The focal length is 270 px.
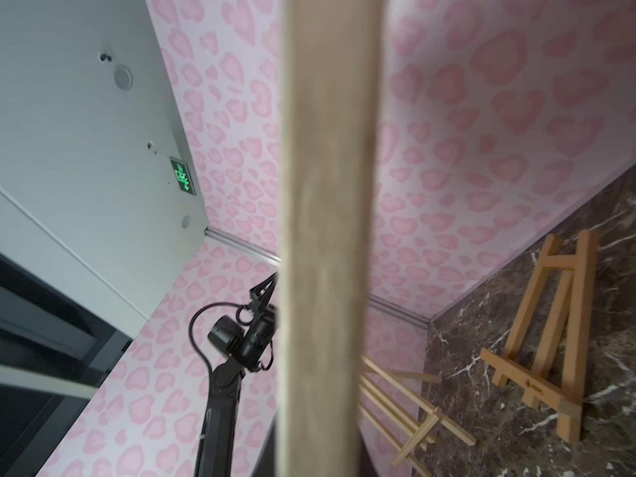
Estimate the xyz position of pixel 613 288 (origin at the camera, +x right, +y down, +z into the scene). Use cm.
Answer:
(40.7, 6.4, 37.8)

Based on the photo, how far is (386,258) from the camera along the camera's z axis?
86.1 centimetres

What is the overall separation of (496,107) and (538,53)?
0.263ft

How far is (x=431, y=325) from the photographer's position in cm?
92.8

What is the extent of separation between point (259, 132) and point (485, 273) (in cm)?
70.0

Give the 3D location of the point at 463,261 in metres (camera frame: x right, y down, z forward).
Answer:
(0.395, 0.058, 0.740)

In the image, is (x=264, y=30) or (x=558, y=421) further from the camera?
(x=264, y=30)

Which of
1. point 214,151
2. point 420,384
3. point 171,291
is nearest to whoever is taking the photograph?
point 214,151

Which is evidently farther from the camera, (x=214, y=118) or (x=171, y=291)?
(x=171, y=291)

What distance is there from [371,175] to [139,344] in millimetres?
1083

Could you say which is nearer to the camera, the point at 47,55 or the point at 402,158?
the point at 402,158

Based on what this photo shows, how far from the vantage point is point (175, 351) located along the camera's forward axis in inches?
34.91

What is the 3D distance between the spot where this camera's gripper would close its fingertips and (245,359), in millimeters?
559

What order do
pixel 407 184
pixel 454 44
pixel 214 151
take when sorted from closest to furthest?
1. pixel 454 44
2. pixel 407 184
3. pixel 214 151

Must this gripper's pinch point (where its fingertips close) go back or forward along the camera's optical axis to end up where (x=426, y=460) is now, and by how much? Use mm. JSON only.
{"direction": "back", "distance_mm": 32}

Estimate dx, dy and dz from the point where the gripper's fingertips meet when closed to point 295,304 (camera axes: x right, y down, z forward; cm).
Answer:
(-0.4, -3.5, -2.5)

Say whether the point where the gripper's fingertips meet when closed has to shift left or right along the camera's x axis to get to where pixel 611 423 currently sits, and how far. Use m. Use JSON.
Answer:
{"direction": "right", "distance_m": 0.351}

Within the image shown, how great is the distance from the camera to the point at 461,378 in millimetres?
654

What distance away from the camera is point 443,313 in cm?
87.8

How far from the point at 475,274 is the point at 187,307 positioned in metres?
0.954

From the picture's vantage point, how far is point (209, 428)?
0.068 metres

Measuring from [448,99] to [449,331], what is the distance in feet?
1.961

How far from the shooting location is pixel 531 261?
1.833 feet

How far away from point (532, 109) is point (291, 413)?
0.570 m

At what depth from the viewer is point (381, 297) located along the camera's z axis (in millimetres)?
1030

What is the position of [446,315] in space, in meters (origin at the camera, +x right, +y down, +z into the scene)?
(0.403, 0.226, 0.853)

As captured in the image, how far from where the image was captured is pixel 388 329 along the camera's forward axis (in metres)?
1.014
